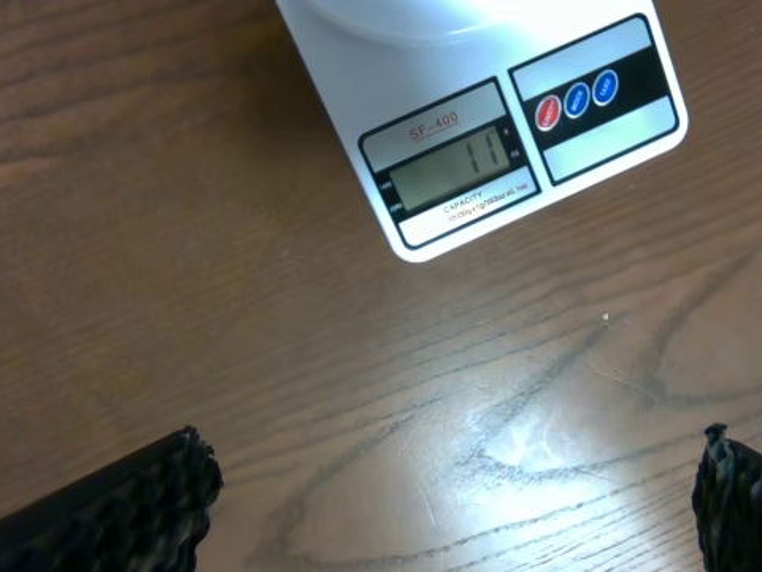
The alignment correction needed for the scale seen at column 499, row 100 in the end effector's frame is 1.7 cm to the right and 4.6 cm up.
The side offset from the fingertips to the TARE button seen at column 605, row 86 works out to 6.6 cm to the right.
Aiming the end effector at the TARE button seen at column 605, row 86 requires, in the camera image, a move up.
Counting only the direction the gripper points, the scale seen at column 499, row 100 is ahead of the jaw tips by 16.9 cm.
